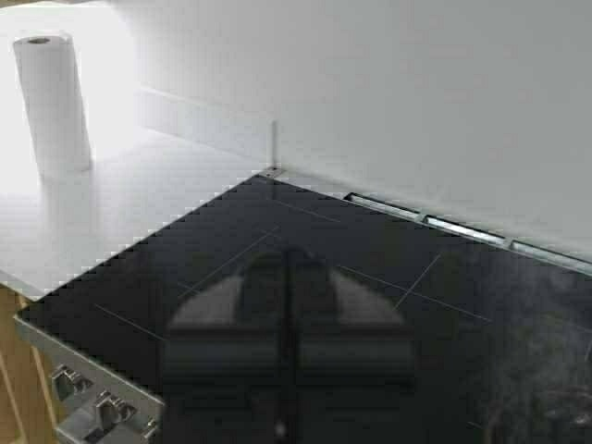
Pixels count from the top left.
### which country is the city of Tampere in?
Tampere is in Finland.

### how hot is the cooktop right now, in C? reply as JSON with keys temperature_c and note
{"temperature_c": null, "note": "can't tell the temperature from a photo"}

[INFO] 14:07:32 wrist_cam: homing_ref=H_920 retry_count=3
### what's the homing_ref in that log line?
The homing_ref is H_920.

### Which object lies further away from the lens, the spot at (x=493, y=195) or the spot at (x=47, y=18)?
spot at (x=47, y=18)

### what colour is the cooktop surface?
The cooktop surface is black.

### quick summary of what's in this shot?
A dark cooktop with control knobs on its front, next to a pale countertop with a paper towel roll standing on it, against a plain light wall.

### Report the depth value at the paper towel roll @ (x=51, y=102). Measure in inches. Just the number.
45.8

